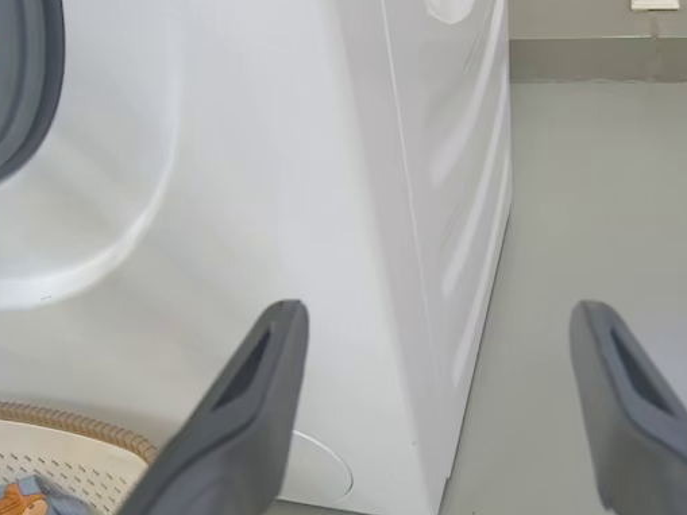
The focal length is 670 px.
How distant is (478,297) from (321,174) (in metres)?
0.32

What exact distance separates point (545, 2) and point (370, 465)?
89.3 centimetres

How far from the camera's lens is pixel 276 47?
24.9 centimetres

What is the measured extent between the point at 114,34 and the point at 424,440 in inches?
11.13

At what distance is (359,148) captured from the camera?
10.68 inches

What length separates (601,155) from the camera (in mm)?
829

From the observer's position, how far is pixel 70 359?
0.46 meters

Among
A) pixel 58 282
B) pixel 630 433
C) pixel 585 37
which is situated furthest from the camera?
pixel 585 37

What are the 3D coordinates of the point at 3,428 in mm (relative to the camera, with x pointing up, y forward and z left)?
(-119, 500, 237)

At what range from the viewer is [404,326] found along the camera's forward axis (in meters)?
0.35

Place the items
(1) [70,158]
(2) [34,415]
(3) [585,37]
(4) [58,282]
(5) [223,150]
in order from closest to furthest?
(5) [223,150] < (1) [70,158] < (4) [58,282] < (2) [34,415] < (3) [585,37]

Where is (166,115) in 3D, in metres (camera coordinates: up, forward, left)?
(0.062, 0.297, 0.077)

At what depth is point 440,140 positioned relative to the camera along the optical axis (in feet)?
1.25

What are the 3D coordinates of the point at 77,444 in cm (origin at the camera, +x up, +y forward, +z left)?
(-12.5, 47.7, 17.8)

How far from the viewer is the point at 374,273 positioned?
12.38 inches

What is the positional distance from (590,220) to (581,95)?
1.012ft

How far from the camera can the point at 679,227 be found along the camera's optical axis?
2.297ft

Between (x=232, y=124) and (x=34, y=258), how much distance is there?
0.666 feet

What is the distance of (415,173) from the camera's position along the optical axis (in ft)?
1.09

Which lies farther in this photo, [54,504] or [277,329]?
[54,504]

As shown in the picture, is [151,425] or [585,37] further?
[585,37]

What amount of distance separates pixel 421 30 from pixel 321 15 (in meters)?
0.11

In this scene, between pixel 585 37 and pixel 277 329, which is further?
pixel 585 37
